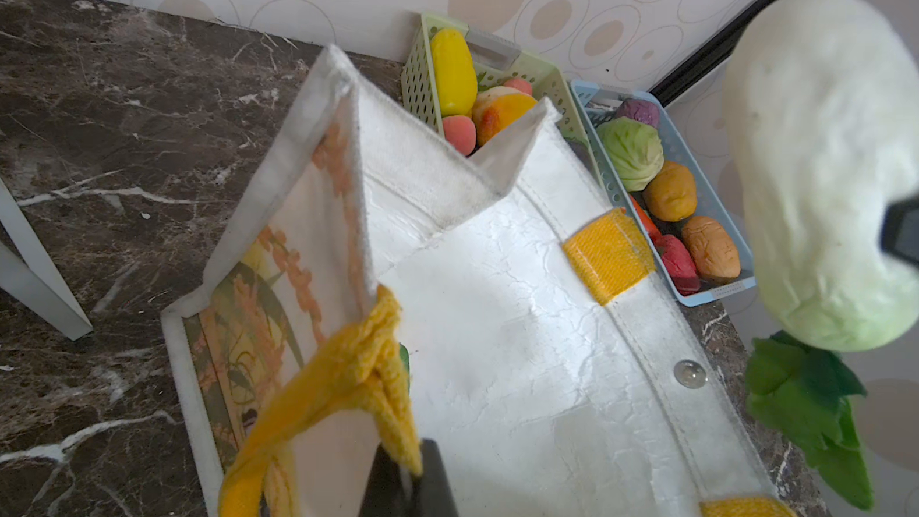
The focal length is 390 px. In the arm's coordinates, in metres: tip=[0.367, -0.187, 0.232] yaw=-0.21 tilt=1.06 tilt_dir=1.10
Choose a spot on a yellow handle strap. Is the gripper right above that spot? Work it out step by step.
Yellow handle strap: at (353, 377)
Going straight down, the gripper lands at: (267, 485)
Error right in the picture ≈ -0.018 m, after correcting for the viewing angle (in raw pixels, the point is right of the landing spot)
Error up in the picture ≈ 0.016 m
Picture right, in the arm's axes = (cos(yaw), sin(yaw)) = (cos(-0.21), sin(-0.21)) = (0.978, -0.208)
Picture up, in the arm's axes = (-sin(yaw), cos(yaw)) = (0.208, 0.978)
Move = error right * picture right + error up * picture up = -0.018 * (0.978, -0.208) + 0.016 * (0.208, 0.978) = (-0.014, 0.019) m
Target = tip + move = (0.367, -0.187) + (-0.014, 0.019) = (0.353, -0.168) m
Length of the move = sqrt((-0.014)^2 + 0.019^2) = 0.024 m
Lined up (within 0.02 m)? 0.024 >= 0.02, so no
